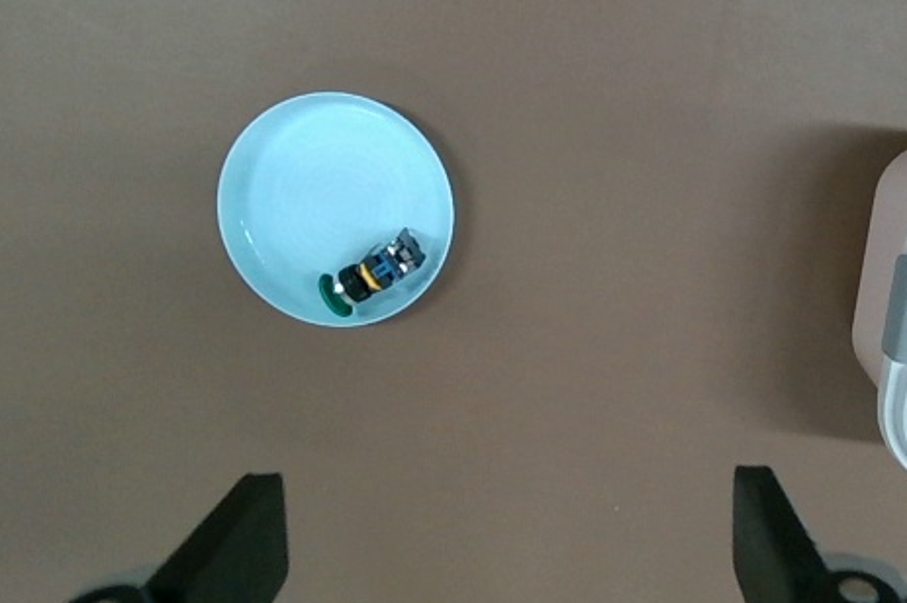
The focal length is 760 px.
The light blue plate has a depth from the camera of 60.0 centimeters.
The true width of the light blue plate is 18.4 centimeters.
